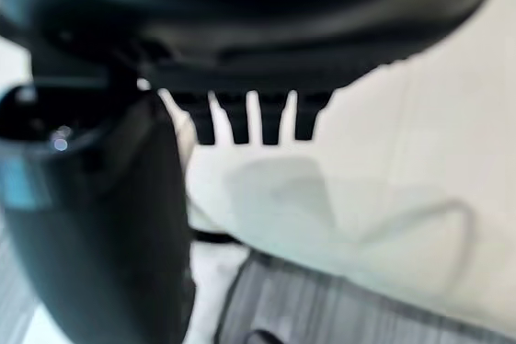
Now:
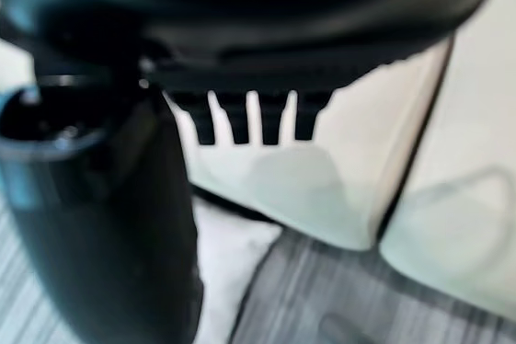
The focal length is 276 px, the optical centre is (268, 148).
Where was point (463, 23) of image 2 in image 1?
on the gripper
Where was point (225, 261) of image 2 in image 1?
hidden
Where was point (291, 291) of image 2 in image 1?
hidden
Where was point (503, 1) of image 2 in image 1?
hidden
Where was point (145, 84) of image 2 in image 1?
on the gripper
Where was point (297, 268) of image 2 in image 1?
hidden
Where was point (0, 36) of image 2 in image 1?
on the gripper
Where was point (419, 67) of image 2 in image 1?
hidden
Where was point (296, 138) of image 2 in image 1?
on the gripper
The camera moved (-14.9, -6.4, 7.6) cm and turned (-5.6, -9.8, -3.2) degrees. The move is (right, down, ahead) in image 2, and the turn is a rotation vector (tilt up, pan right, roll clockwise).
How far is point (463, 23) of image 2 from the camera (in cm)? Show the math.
Match in image 1: it moves with the camera, so can't triangulate
Depth by eye: about 6.6 cm
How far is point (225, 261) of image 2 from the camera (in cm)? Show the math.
Match in image 1: hidden, so can't triangulate
Depth by eye: about 51.3 cm
